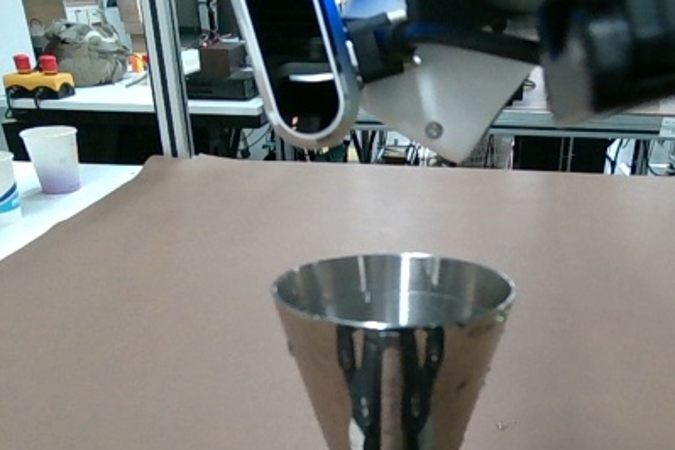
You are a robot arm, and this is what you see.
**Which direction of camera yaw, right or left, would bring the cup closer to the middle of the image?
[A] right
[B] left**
[B]

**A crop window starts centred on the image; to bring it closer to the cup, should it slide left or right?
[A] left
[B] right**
[A]

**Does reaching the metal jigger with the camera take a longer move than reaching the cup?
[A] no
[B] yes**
[A]

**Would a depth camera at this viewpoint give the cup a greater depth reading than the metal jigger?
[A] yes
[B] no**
[A]

